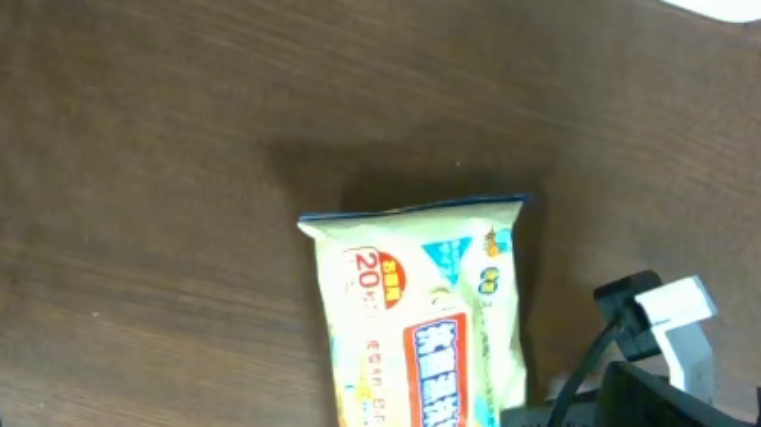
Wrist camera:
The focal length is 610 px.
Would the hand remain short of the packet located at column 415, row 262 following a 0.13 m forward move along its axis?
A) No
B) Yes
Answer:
B) Yes
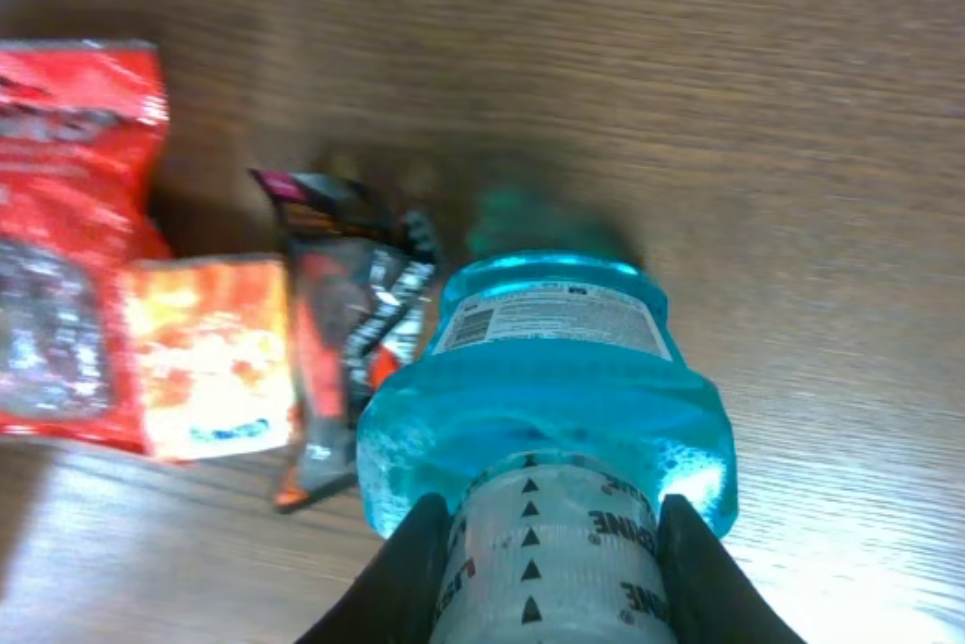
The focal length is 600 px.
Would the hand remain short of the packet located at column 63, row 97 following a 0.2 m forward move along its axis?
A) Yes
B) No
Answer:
B) No
